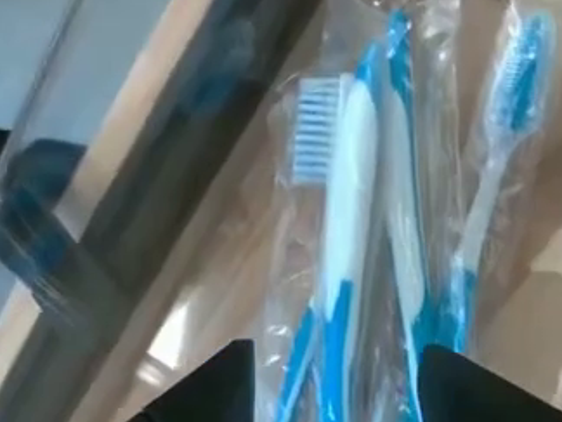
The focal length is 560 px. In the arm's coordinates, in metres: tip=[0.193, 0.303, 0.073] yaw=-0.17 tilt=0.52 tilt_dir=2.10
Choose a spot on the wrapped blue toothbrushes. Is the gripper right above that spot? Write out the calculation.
Wrapped blue toothbrushes: at (328, 363)
Going straight down, the gripper lands at: (386, 358)
Gap right in the image ≈ -0.015 m
Gap up in the image ≈ -0.002 m
Image right, in the arm's axes = (cos(yaw), sin(yaw)) = (cos(-0.17), sin(-0.17)) = (0.986, -0.169)
Image up, in the arm's axes = (-sin(yaw), cos(yaw)) = (0.169, 0.986)
Move = gap right · image right + gap up · image up = -0.015 · (0.986, -0.169) + (-0.002) · (0.169, 0.986) = (-0.015, 0.001) m
Target = tip + move = (0.193, 0.303) + (-0.015, 0.001) = (0.178, 0.304) m
Distance to move = √((-0.015)² + 0.001²) = 0.015 m
Lined up (within 0.02 m)? 0.015 < 0.02, so yes
